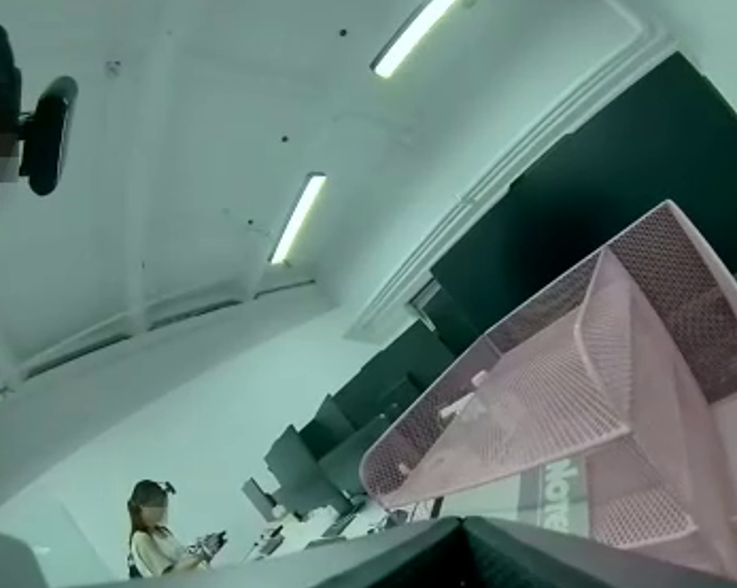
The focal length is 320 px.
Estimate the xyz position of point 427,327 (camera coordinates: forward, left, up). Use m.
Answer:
(1.189, -0.218, -0.126)

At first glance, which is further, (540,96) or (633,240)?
(540,96)

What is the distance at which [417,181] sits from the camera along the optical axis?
3540 mm

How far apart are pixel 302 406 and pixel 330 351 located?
0.87 m

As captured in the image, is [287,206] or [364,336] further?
[364,336]

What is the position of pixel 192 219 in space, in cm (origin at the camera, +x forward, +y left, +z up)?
(304.0, 165.3, 70.8)

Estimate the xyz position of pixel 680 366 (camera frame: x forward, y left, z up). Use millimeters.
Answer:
(232, -331, -68)

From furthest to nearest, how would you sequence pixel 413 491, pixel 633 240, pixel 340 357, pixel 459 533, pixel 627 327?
1. pixel 340 357
2. pixel 633 240
3. pixel 413 491
4. pixel 627 327
5. pixel 459 533

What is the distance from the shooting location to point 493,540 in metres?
0.07

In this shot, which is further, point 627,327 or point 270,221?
point 270,221

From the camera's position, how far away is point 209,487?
2728 mm

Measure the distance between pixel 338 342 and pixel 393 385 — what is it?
3226mm

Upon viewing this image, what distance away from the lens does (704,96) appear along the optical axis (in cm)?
24.5

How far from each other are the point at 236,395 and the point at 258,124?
261.0cm

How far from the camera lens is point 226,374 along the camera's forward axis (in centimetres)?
354.2

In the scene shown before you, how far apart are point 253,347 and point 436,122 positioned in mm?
3206

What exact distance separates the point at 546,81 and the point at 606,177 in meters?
3.06

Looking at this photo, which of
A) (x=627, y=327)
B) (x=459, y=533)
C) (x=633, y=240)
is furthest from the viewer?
(x=633, y=240)

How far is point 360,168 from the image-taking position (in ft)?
11.92

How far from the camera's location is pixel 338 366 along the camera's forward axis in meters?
4.17

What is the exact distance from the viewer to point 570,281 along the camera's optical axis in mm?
354

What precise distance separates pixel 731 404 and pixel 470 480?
0.39m

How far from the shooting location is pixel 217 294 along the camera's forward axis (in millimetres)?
4073
